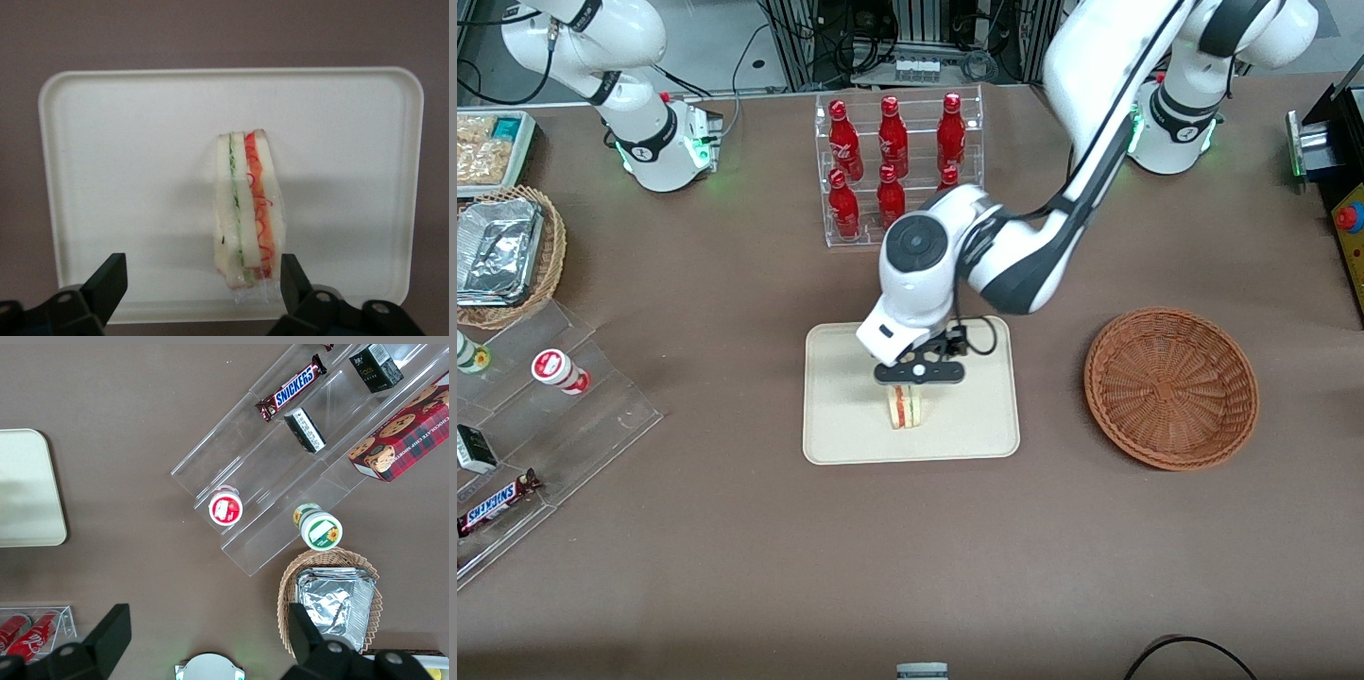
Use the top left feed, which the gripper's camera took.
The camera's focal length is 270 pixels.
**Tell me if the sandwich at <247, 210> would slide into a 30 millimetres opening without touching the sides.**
no

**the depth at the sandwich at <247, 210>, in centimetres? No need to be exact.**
Looking through the camera, the sandwich at <247, 210> is about 21 centimetres away.

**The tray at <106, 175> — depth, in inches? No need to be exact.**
Measured from the camera, the tray at <106, 175> is 11 inches away.

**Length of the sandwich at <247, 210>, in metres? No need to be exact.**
In real life, the sandwich at <247, 210> is about 0.13 metres long.

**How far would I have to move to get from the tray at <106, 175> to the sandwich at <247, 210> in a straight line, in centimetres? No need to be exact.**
The direct distance between the tray at <106, 175> and the sandwich at <247, 210> works out to 16 centimetres.

